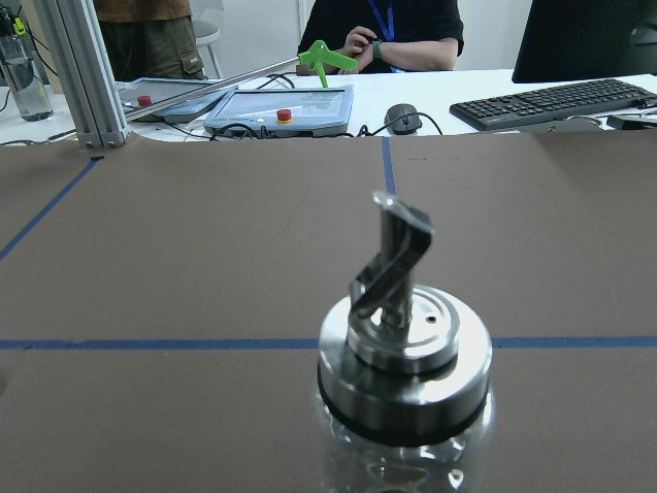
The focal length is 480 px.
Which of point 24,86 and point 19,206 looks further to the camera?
point 24,86

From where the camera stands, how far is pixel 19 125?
1085mm

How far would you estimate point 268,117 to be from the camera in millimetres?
967

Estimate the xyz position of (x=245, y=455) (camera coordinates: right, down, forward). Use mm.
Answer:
(-50, 127, 291)

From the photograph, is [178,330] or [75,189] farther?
[75,189]

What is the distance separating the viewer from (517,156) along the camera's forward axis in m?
0.61

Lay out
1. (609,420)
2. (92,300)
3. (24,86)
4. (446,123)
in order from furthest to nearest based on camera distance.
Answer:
(24,86)
(446,123)
(92,300)
(609,420)

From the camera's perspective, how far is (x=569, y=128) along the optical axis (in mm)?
768

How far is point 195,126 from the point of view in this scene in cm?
100.6

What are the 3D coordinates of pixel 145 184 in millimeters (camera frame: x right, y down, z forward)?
(-226, -77, 592)

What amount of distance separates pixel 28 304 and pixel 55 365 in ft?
0.30

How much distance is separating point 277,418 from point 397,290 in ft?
0.70

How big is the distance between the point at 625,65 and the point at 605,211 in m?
0.40

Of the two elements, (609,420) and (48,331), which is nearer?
(609,420)

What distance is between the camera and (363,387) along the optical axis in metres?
0.13

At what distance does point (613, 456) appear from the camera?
0.919 ft

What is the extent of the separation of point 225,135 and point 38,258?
0.55 metres

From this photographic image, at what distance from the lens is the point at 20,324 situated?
39.4 cm

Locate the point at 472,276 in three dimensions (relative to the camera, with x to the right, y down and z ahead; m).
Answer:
(0.127, 0.027, 0.420)

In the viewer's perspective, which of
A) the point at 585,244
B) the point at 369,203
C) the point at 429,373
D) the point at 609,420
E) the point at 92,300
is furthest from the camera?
the point at 369,203

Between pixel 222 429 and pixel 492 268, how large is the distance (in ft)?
0.87

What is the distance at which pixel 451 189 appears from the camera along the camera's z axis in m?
0.55

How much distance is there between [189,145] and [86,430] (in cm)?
46.0
